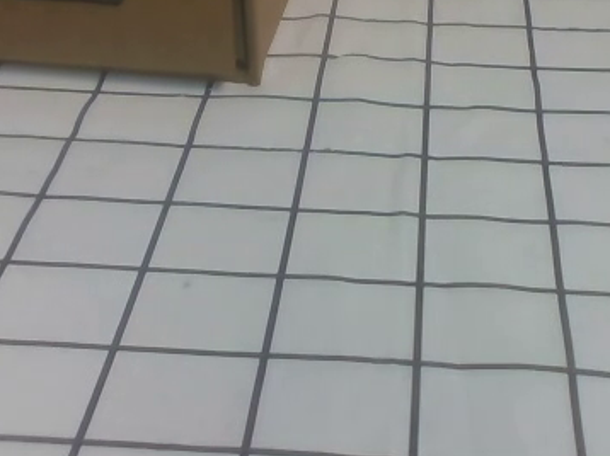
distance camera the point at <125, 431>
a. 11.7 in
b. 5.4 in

a

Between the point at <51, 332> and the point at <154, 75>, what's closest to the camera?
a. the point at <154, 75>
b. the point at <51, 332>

b

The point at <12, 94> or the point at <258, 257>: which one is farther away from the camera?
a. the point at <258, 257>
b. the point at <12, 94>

b

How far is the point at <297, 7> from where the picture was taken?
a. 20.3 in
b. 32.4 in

a

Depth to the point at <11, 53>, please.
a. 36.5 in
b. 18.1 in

b

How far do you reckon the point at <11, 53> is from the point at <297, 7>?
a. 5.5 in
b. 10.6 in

a

